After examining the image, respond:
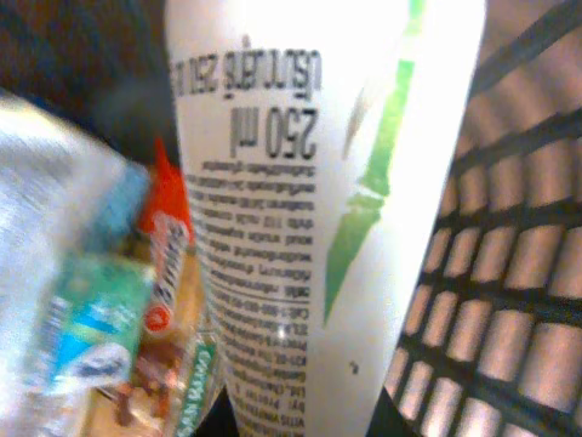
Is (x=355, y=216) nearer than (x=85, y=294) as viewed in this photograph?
Yes

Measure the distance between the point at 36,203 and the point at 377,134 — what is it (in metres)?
0.213

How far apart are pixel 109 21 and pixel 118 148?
92 millimetres

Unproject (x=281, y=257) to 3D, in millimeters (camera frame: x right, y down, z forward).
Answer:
(-1, 6, 65)

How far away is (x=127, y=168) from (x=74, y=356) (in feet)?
0.380

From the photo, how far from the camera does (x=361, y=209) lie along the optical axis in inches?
2.44

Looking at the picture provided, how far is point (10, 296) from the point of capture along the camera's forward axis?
20.9cm

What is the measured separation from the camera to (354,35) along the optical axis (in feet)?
0.190

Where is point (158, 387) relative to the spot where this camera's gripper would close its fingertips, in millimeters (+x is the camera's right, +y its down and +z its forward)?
(-89, 76, 162)

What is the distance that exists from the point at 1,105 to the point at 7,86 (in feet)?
0.042

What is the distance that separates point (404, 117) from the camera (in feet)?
0.198

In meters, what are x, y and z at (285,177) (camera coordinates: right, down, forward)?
(-0.001, -0.006, 0.063)

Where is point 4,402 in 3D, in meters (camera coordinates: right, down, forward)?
(-0.151, 0.097, 0.212)

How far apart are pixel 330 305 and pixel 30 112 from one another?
0.214 m

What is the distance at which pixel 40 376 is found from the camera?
0.736 ft

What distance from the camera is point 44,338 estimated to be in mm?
223

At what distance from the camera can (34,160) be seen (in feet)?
0.686

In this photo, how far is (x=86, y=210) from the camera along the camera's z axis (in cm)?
23.5

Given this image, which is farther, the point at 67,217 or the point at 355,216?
the point at 67,217

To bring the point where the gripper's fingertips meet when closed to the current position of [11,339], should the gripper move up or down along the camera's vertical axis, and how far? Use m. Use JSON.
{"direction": "down", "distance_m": 0.030}

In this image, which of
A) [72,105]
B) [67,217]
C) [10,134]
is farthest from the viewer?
[72,105]

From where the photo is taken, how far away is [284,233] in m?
0.064

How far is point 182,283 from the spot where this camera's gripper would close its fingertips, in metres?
0.184

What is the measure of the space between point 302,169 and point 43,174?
202 millimetres

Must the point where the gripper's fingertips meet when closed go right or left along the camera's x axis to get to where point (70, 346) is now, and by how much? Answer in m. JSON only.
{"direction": "left", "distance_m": 0.125}

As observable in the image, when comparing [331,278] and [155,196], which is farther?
[155,196]

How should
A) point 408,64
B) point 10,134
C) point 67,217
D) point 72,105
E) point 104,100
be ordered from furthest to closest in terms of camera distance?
point 104,100, point 72,105, point 67,217, point 10,134, point 408,64
